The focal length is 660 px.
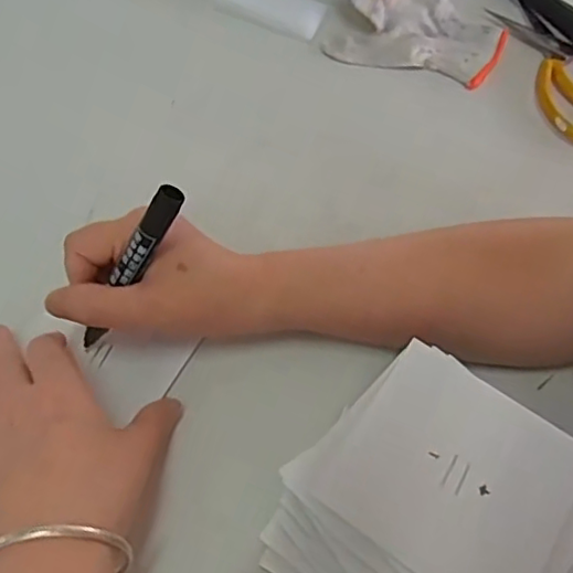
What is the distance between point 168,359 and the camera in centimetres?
38.5

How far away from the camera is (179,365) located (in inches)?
15.12

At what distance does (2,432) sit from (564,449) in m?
0.249

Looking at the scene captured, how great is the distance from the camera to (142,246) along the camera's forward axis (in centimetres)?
32.8

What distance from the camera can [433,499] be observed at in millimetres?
285

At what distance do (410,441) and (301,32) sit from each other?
38.2cm

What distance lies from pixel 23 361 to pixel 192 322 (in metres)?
0.087

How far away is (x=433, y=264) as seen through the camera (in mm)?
371

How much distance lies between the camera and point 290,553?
0.301m

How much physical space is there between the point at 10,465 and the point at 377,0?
1.479 feet

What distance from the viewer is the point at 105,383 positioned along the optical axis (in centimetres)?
38.1

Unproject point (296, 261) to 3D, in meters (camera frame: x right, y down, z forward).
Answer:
(0.005, -0.015, 0.372)

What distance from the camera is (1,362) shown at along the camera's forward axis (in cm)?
34.4

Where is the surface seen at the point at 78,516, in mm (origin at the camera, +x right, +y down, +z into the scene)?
(-83, 91, 268)

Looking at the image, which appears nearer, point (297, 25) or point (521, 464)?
point (521, 464)

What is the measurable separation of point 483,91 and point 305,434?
31.9cm

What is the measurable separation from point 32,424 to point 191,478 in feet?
0.336

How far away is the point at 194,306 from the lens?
0.349 meters

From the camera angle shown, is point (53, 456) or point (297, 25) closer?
point (53, 456)

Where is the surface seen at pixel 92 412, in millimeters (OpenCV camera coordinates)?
(-91, 58, 312)
